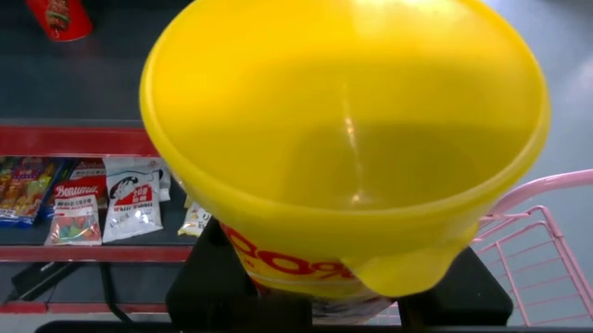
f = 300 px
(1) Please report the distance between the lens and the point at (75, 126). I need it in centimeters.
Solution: Looks like 36.0 cm.
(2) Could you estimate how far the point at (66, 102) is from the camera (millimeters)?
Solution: About 384 mm.
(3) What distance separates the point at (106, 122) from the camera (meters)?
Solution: I'd say 0.362 m.
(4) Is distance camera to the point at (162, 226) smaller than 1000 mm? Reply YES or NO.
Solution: YES
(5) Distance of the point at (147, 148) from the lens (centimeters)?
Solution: Estimated at 36.6 cm.
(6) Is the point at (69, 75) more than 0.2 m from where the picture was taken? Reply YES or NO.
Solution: YES
